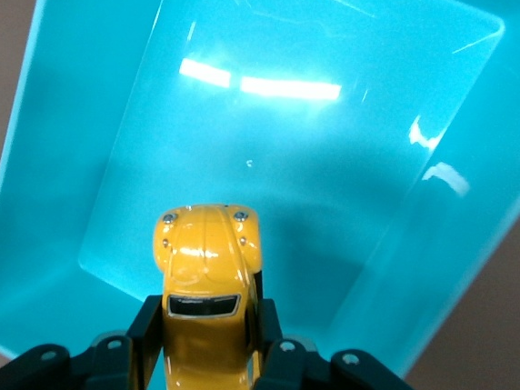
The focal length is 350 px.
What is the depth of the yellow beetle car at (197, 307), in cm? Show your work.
Physical span ≈ 4.1 cm
Opposite edges: (161, 309), (259, 306)
Apparent span = √((259 - 161)² + (309 - 306)²) = 98 px
Depth = focal length · physical span / apparent span = 350 · 4.1 / 98 = 14.6 cm
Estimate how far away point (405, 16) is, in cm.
22.3
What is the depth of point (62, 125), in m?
0.214
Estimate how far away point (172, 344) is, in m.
0.142
